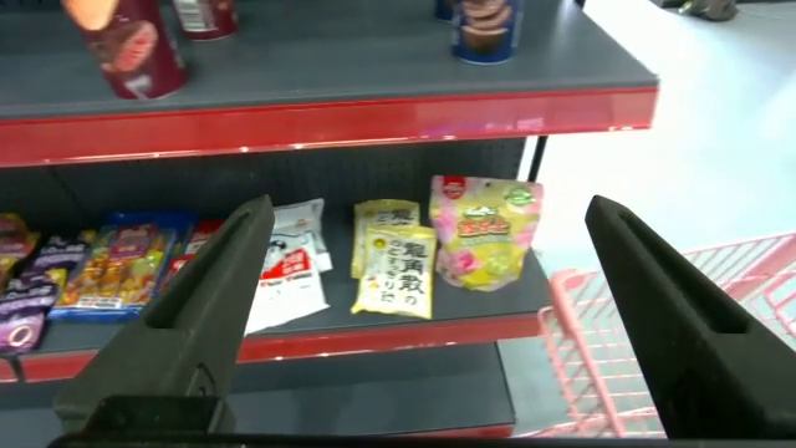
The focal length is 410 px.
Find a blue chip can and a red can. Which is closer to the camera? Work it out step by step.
Blue chip can: pixel (488, 19), depth ≈ 38.3 cm
Red can: pixel (120, 24), depth ≈ 31.8 cm
Compare the depths: 31.8 < 38.3
Answer: red can
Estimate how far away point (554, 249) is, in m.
1.528
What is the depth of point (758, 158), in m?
1.913
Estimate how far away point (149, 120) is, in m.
0.359
